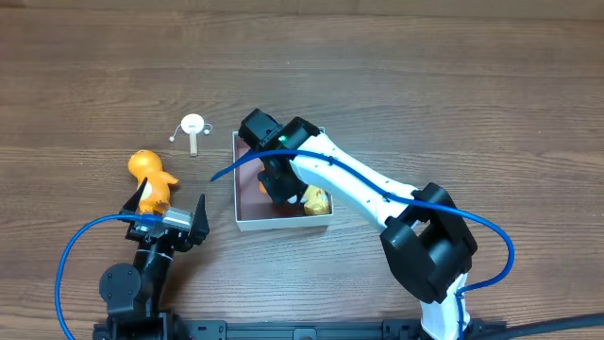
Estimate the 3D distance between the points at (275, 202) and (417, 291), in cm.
32.7
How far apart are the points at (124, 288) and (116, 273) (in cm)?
2.4
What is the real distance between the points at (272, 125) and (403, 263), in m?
0.310
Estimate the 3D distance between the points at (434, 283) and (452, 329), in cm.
18.7
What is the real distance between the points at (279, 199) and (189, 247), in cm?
17.6
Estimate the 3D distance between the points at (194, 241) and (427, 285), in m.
0.415
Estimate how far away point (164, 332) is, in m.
0.635
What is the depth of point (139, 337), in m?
0.621
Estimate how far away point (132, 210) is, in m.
0.677
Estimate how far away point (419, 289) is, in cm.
50.5
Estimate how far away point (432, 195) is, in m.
0.483
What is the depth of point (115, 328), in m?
0.637
